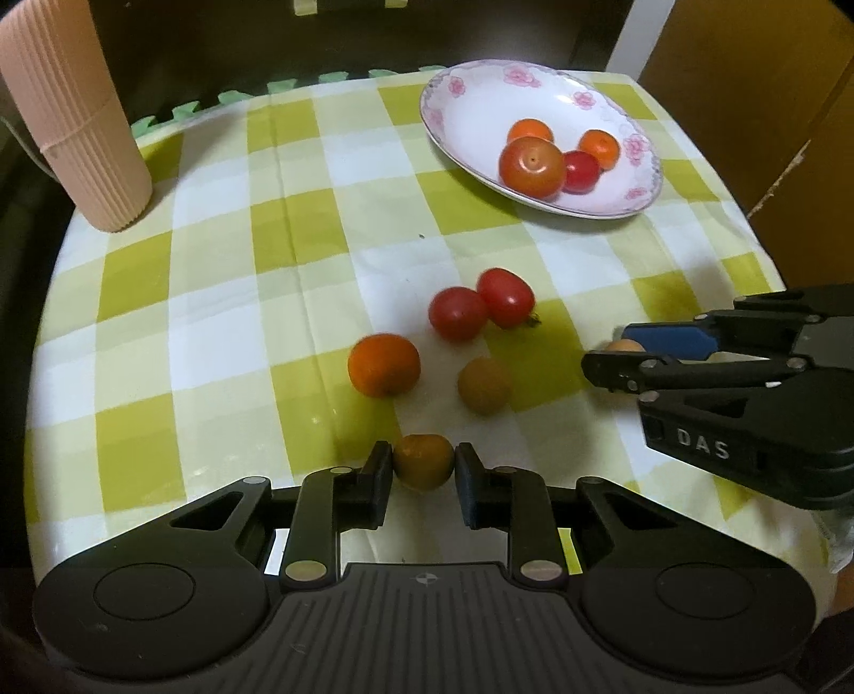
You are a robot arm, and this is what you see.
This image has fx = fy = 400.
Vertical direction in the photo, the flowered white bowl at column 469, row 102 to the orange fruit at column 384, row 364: down.
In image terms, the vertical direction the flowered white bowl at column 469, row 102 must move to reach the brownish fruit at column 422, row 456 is down.
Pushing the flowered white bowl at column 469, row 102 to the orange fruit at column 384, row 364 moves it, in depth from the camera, closer
